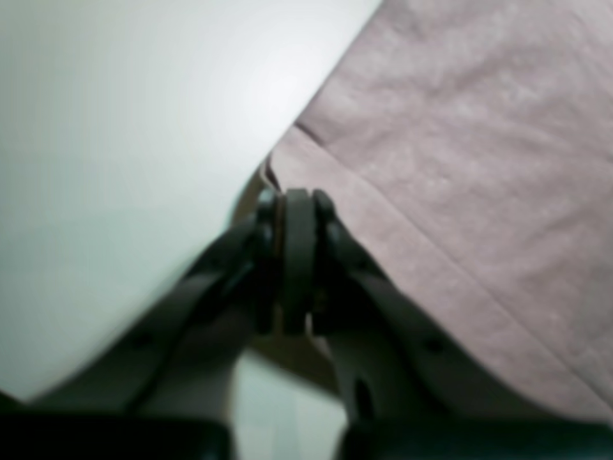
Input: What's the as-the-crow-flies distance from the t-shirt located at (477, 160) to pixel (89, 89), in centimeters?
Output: 19.4 centimeters
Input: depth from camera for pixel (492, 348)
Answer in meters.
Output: 0.191 meters
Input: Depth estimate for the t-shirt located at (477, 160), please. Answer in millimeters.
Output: 199 millimeters
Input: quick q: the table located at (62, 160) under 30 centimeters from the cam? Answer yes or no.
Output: yes
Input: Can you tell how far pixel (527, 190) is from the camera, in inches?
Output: 8.3 inches
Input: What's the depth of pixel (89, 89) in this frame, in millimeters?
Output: 135 millimeters
